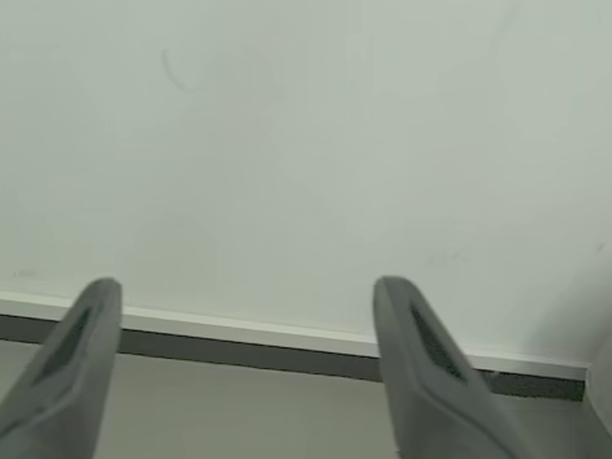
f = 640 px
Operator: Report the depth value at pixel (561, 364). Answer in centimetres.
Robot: It's roughly 90.9 centimetres from the lens.
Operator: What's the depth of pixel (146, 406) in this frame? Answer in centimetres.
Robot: I'd estimate 71.1 centimetres.
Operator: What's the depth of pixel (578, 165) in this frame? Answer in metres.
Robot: Estimated at 0.766 metres.
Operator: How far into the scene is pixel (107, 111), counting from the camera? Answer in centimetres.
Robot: Depth: 63.0 centimetres.
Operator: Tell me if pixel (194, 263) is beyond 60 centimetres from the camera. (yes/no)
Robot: yes
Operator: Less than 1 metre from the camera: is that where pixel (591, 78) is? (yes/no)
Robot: yes
